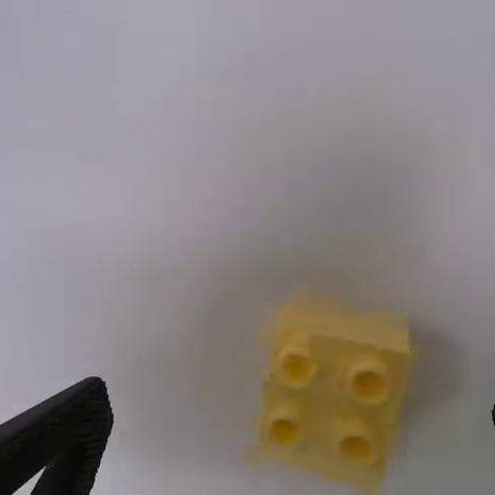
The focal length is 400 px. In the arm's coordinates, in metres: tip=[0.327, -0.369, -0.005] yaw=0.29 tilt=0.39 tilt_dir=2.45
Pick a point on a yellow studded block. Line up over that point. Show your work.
Yellow studded block: at (326, 407)
Where the gripper would land: (303, 397)
Offset right in the picture ≈ 0.005 m
Offset up in the picture ≈ -0.003 m
Picture right, in the arm's axes = (cos(yaw), sin(yaw)) = (cos(0.29), sin(0.29)) = (0.958, 0.286)
Picture up, in the arm's axes = (-sin(yaw), cos(yaw)) = (-0.286, 0.958)
Move = offset right × picture right + offset up × picture up = 0.005 × (0.958, 0.286) + (-0.003) × (-0.286, 0.958) = (0.006, -0.001) m
Target = tip + move = (0.327, -0.369) + (0.006, -0.001) = (0.333, -0.370) m
Length of the move = √(0.006² + (-0.001)²) = 0.006 m
Lined up before the move (within 0.02 m)? 0.006 < 0.02, so yes
